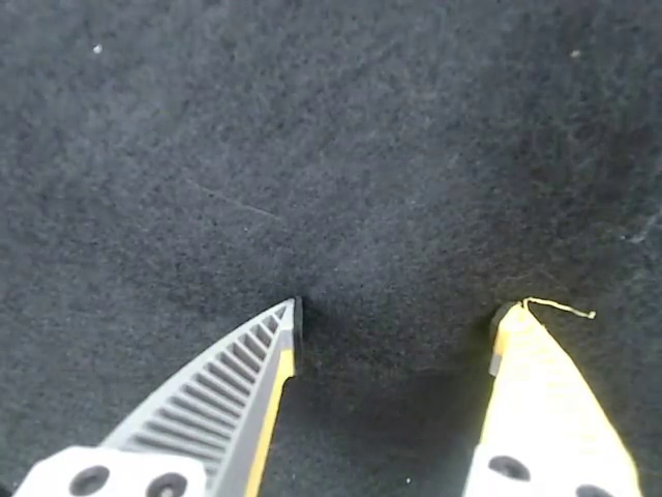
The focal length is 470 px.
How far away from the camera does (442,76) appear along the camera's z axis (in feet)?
0.371

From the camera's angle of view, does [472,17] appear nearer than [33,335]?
Yes

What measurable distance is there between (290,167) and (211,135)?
0.078ft

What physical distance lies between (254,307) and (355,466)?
0.068m

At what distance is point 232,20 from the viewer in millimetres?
119

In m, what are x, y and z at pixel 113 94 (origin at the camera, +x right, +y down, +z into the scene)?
(-0.057, -0.041, 0.130)

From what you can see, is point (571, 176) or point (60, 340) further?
point (60, 340)

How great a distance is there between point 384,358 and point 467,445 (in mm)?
43

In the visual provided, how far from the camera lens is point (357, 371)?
14.8 cm

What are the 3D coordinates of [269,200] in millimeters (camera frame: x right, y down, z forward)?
(-15, -12, 135)

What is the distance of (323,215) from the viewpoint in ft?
0.436

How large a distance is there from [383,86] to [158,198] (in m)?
0.071

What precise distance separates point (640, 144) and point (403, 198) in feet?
0.187

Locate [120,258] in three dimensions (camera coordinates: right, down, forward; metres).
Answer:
(-0.061, 0.005, 0.145)

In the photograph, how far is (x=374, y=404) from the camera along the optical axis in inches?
5.98

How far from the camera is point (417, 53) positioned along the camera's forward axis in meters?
0.115

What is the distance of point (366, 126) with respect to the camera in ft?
0.398

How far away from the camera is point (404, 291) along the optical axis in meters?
0.133

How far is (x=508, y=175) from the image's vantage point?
121 millimetres

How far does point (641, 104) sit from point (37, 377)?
19.9 cm
